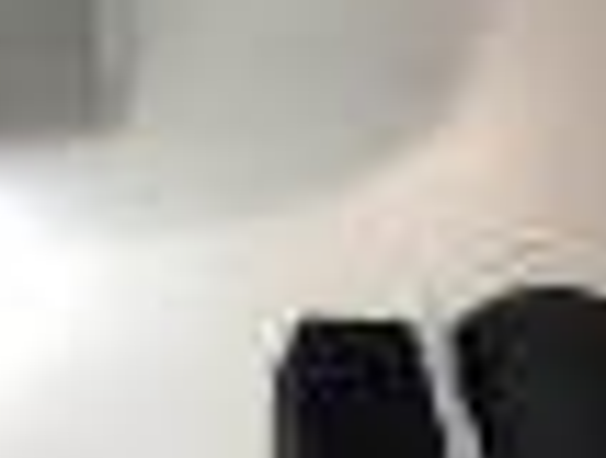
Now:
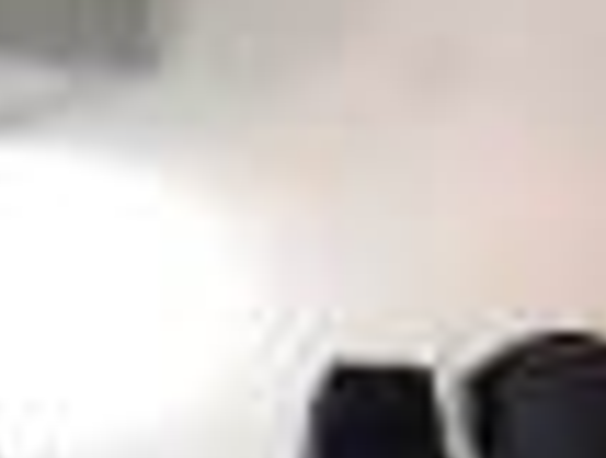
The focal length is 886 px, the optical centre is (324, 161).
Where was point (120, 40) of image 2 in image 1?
[67, 96]
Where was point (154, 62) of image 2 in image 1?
[113, 105]
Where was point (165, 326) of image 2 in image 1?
out of view
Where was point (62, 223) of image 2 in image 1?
out of view
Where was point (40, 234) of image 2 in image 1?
out of view
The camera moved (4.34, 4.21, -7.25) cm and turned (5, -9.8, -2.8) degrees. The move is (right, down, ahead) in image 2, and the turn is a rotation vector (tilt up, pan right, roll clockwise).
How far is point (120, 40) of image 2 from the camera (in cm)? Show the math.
Match in image 1: (67, 96)
Lens distortion: small
Without the rotation = (67, 96) rotated by (-5, 9.8, 2.8) degrees = (227, 166)
Shift in y = 166 - 40 = 126 px
Pixels from centre = 166 - 161 = 5 px
Depth = (focal length · move down - pixels from centre · move ahead) / shift = (886 · 4.21 - 5 · (-7.25)) / 126 = (3730.06 - (-36.25)) / 126 = 3766.31 / 126 = 29.9 cm
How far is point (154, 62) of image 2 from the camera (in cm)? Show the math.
Match in image 1: (113, 105)
Lens distortion: small
Without the rotation = (113, 105) rotated by (-5, 9.8, 2.8) degrees = (270, 177)
Shift in x = 270 - 154 = 116 px
Pixels from centre = 270 - 324 = -54 px
Depth = (focal length · move right - pixels from centre · move ahead) / shift = (886 · 4.34 - (-54) · (-7.25)) / 116 = (3845.24 - 391.5) / 116 = 3453.74 / 116 = 29.8 cm
